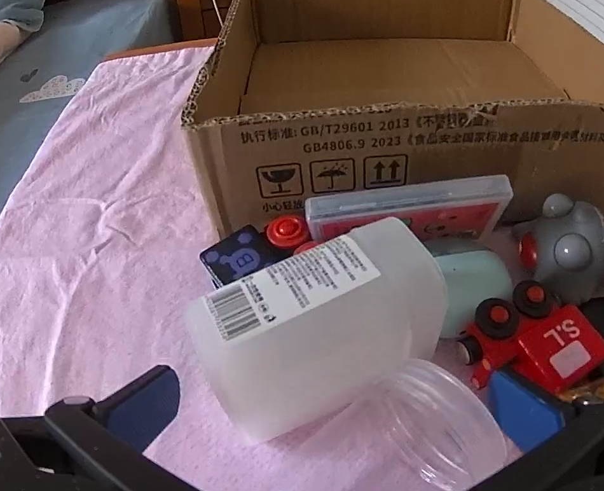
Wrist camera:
Check if the grey toy at <589, 251> is closer to camera than the white plastic container at <322, 321>.
a. Yes
b. No
b.
Work out how far the teal case at <474, 276> is from the camera's viewpoint.
a. 38 centimetres
b. 74 centimetres
c. 20 centimetres
d. 143 centimetres
c.
The red toy truck at <538, 340> is how far from the camera?
a. 34 centimetres
b. 69 centimetres
c. 17 centimetres
d. 8 centimetres
c.
